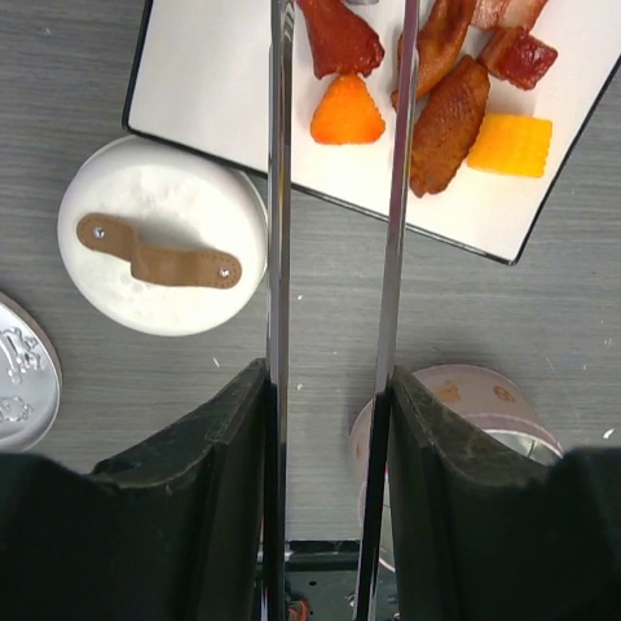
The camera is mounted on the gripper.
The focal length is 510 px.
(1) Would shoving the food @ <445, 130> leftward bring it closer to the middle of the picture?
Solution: yes
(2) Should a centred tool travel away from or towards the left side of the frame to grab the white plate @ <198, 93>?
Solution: towards
